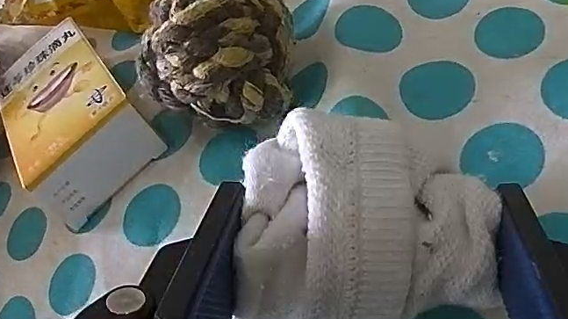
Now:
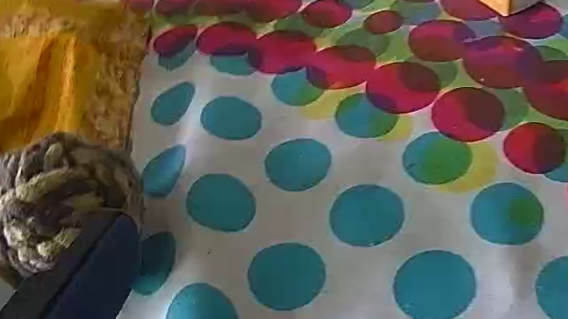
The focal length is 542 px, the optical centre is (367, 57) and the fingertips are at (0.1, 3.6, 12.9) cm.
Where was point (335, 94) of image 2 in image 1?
out of view
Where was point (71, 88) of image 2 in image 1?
out of view
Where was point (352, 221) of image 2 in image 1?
[496, 38]
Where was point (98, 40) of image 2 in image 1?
out of view
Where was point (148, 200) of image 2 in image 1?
[296, 40]
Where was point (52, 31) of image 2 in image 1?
out of view
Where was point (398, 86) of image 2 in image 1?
out of view
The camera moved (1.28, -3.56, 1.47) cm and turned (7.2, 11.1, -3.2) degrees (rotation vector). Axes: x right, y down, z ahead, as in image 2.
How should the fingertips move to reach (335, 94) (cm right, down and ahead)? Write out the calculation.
Same point in image 1: out of view, so can't triangulate
Depth ≈ 21.8 cm
Right of the camera = (x - centre x) · depth / focal length = (335 - 367) · 21.8 / 542 = -1.3 cm
Down from the camera = (y - centre y) · depth / focal length = (94 - 57) · 21.8 / 542 = 1.5 cm
From the fingertips = (right, down, depth) - fingertips = (-1.3, 1.5, 21.8) - (0.1, 3.6, 12.9) = (-1.4, -2.1, 8.9) cm
Between the fingers? no
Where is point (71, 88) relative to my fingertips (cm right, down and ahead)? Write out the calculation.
Same point in image 1: out of view, so can't triangulate
Depth ≈ 19.9 cm
Right of the camera ≈ -12.2 cm
Down from the camera ≈ 1.3 cm
From the fingertips = (right, down, depth) - fingertips = (-12.2, 1.3, 19.9) - (0.1, 3.6, 12.9) = (-12.3, -2.3, 7.0) cm
Between the fingers? no
